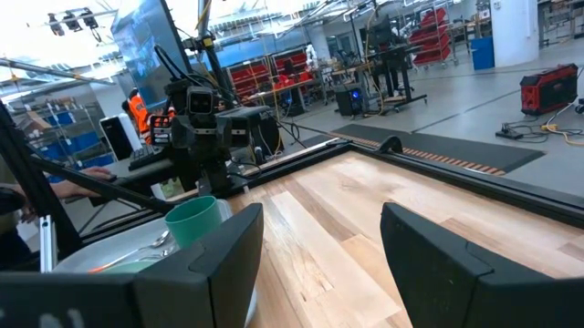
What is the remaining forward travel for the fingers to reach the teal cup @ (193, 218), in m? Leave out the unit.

0.263

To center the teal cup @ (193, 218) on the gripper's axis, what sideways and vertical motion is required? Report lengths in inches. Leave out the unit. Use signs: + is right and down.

-6.0, 6.2

